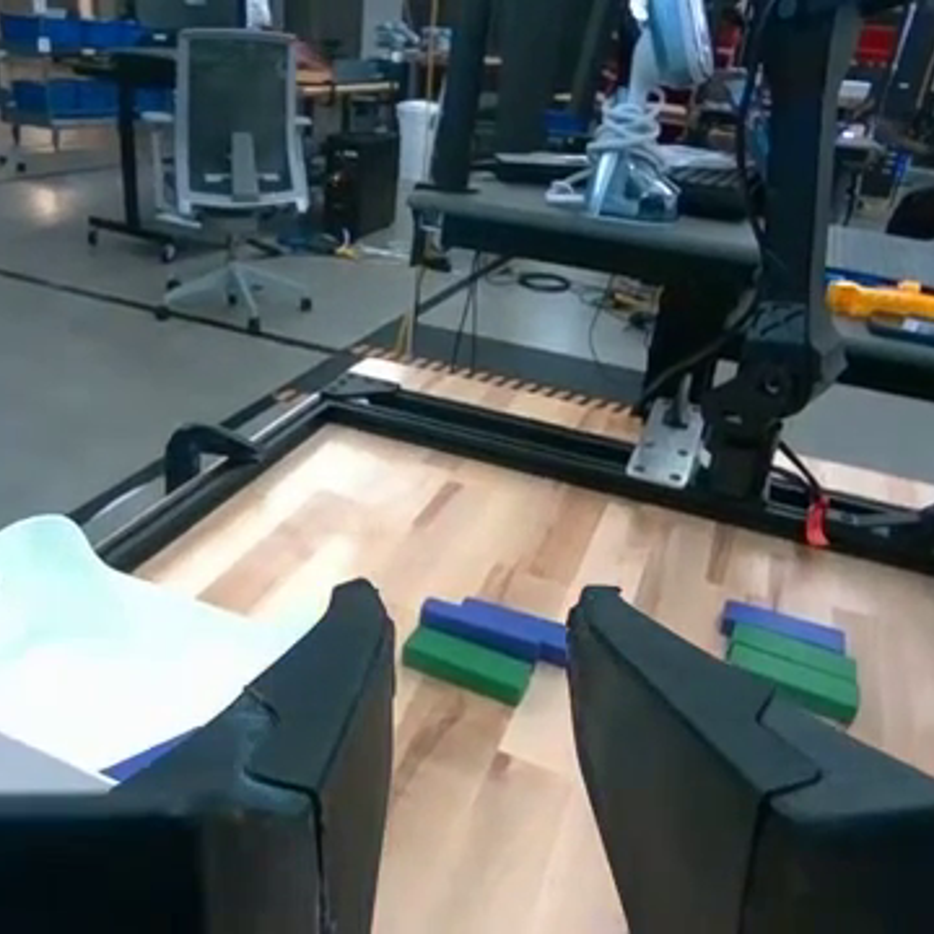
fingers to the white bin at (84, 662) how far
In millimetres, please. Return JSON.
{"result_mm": 427}
